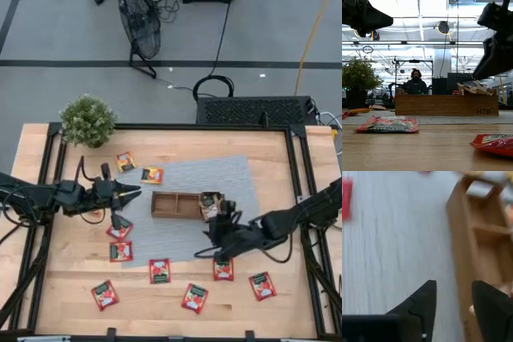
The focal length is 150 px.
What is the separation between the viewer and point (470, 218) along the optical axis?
0.639ft

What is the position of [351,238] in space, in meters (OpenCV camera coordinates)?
(-0.091, -0.022, 0.192)

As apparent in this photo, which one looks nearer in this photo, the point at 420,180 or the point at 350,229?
the point at 350,229

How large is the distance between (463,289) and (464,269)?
0.025m

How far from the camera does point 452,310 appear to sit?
0.612 ft

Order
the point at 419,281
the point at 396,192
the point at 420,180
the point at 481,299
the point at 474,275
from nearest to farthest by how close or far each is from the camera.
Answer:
the point at 481,299 < the point at 474,275 < the point at 419,281 < the point at 396,192 < the point at 420,180

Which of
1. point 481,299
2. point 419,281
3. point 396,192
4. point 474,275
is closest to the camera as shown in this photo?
point 481,299

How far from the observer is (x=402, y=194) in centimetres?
24.6

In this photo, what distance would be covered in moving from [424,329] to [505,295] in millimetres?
43

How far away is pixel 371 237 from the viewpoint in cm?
20.0

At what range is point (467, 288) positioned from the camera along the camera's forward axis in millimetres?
179

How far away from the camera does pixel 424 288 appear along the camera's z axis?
87 millimetres

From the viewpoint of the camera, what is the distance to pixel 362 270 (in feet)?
0.588

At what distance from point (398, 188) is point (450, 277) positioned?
0.163m

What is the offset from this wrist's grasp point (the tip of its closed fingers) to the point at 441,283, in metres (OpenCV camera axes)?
(-0.001, 0.015, 0.091)

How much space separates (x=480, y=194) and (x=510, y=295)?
0.166 m

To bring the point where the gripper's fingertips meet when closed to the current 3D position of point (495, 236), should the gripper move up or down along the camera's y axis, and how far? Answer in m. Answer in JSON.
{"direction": "up", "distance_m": 0.047}

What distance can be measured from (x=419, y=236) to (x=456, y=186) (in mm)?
95

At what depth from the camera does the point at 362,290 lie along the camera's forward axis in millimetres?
170

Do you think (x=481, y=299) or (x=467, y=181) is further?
(x=467, y=181)

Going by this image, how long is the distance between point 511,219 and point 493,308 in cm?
28.1

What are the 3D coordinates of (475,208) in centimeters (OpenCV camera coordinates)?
(8.3, -8.3, 26.0)

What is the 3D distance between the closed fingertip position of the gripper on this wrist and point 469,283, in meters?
0.073

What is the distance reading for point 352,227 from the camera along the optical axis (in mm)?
199

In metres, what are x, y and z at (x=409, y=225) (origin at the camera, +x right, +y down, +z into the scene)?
(-0.025, -0.044, 0.225)

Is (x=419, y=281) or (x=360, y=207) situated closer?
(x=419, y=281)

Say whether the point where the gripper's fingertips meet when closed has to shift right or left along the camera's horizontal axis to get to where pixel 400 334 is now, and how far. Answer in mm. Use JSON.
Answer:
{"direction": "left", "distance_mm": 25}
